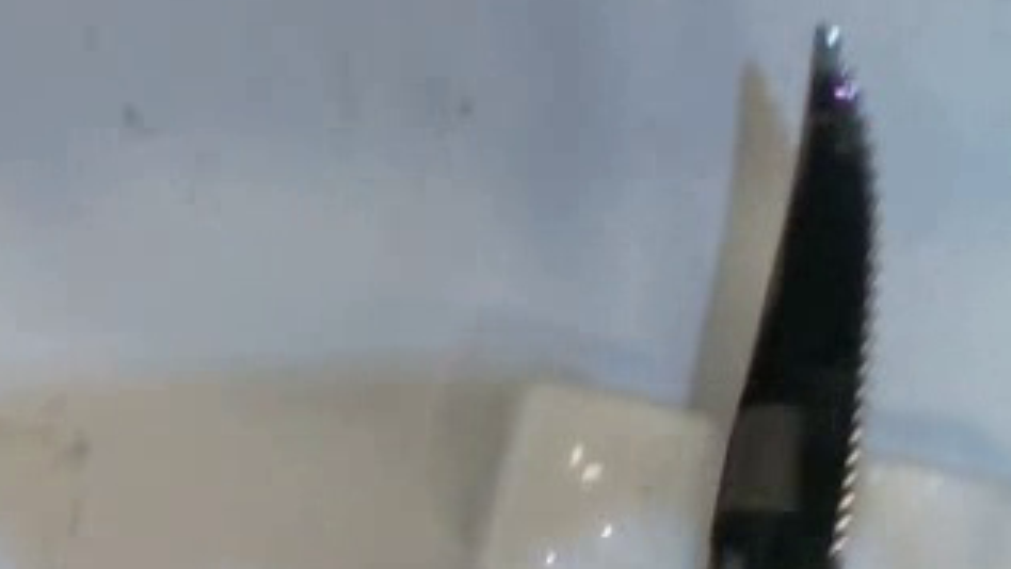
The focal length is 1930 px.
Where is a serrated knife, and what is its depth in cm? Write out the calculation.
Position in the image: (788, 481)
Edge pixels: (711, 525), (844, 544)
Apparent size = √((844 - 711)² + (544 - 525)²) = 134 px
True size ≈ 1.8 cm
Depth = focal length × true size / apparent size = 1930 × 1.8 / 134 = 25.9 cm
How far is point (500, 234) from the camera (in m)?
0.292
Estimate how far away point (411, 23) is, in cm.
29.4
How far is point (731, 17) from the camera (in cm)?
28.3
